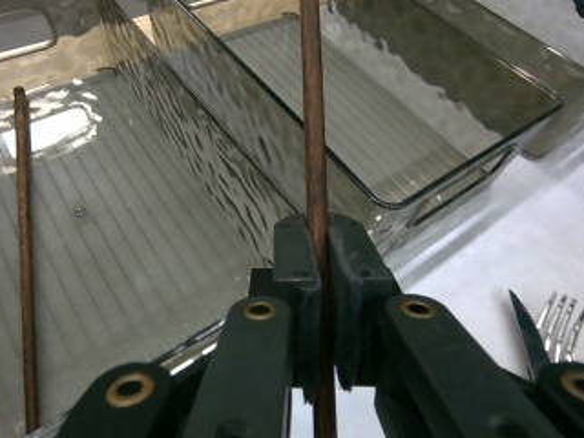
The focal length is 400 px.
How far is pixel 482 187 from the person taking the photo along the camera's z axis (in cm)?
27.3

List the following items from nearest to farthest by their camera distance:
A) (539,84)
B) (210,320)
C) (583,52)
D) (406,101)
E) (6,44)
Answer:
1. (210,320)
2. (539,84)
3. (6,44)
4. (406,101)
5. (583,52)

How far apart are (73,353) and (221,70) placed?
180 millimetres

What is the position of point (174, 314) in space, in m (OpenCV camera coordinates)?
(-0.064, 0.052, 0.213)

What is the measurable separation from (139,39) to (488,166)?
0.756ft

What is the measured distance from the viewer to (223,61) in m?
0.235

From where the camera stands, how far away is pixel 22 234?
8.75 inches

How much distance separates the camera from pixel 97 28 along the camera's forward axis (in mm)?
290

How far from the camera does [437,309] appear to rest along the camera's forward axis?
0.235 ft

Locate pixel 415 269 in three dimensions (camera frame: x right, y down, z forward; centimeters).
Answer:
(7.7, 3.1, 24.9)

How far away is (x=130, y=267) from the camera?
8.85 inches

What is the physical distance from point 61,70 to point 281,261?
0.301 m

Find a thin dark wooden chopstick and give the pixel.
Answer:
[314,137]

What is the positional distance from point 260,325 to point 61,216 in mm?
219

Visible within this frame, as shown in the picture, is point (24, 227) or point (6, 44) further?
point (6, 44)

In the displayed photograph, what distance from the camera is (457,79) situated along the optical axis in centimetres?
28.3

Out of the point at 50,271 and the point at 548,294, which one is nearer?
the point at 50,271

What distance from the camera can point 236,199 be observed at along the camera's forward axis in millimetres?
221
